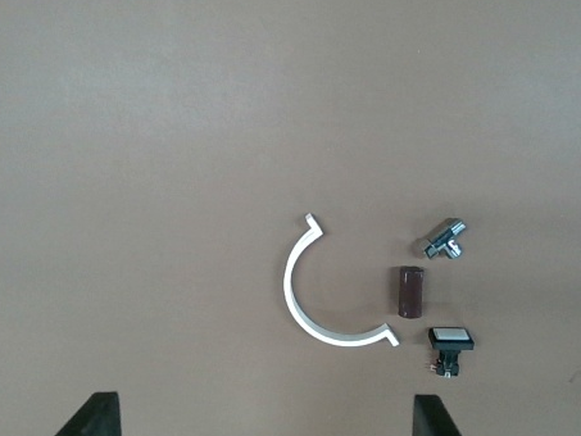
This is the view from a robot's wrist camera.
the surface at (527, 377) observed depth (centimetres): 64.4
the surface at (212, 363) z distance from camera (centimetres): 66.4
the surface at (417, 155) distance from lens (centimetres): 60.9
the surface at (418, 176) camera depth (centimetres): 61.2
the surface at (579, 244) depth (from camera) (centimetres): 61.5
distance from the surface at (212, 363) to the surface at (527, 377) (centimetres): 42.1
